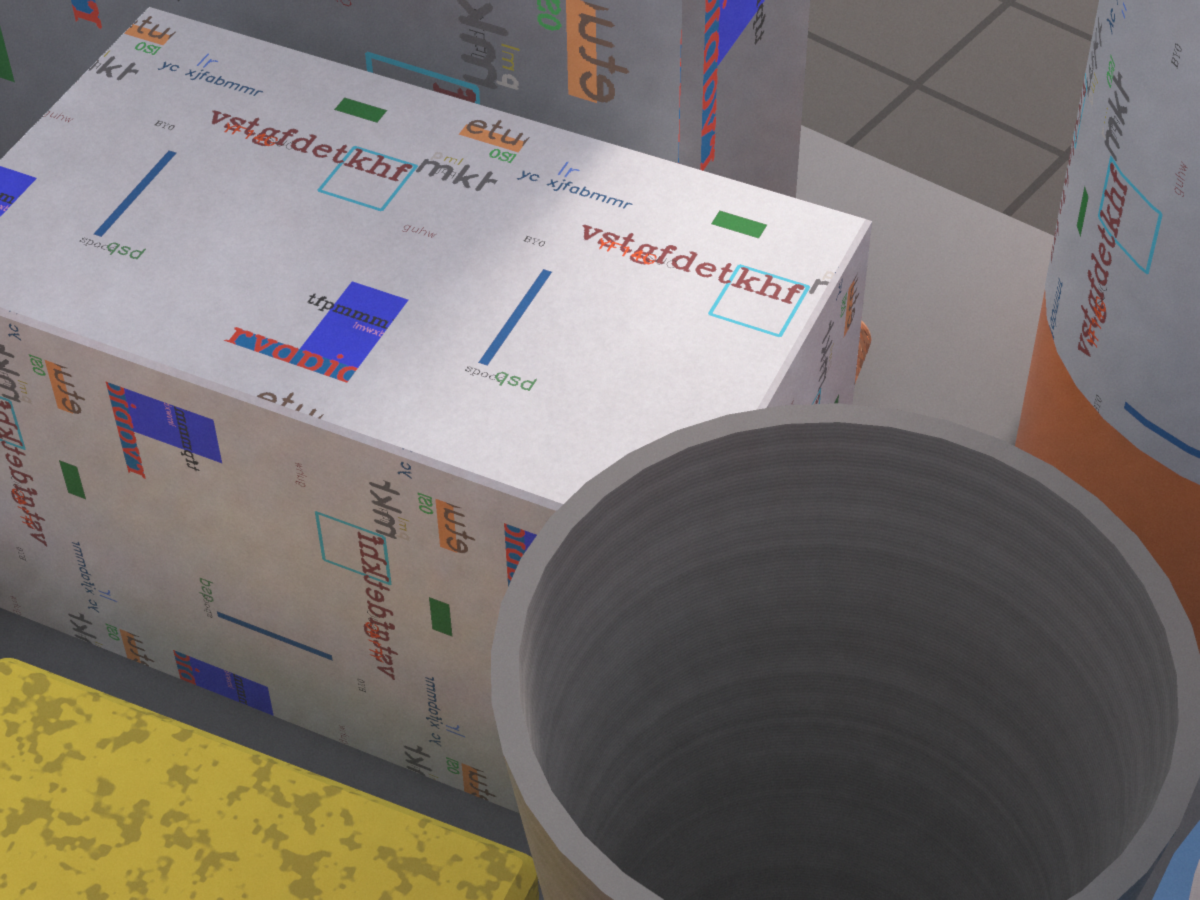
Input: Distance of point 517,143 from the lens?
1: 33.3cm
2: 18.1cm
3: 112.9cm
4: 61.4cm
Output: 1
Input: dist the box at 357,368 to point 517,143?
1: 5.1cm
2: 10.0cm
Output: 1
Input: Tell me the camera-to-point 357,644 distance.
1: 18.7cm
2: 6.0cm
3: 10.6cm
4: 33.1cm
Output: 4
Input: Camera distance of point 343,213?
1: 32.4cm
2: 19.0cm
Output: 1
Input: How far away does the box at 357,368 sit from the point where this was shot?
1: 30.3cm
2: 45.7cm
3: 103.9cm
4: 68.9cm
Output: 1
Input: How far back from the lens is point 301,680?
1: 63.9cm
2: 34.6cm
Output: 2
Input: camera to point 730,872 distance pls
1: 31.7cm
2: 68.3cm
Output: 1
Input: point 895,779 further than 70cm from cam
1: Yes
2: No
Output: 2
